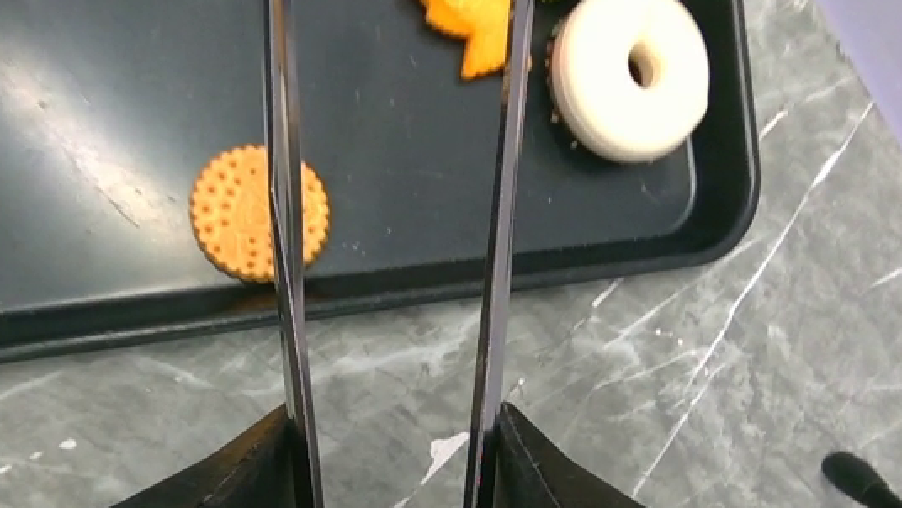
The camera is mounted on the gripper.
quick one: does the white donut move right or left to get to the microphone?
Right.
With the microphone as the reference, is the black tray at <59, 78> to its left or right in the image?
Left.
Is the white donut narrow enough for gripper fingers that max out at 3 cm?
Nope.
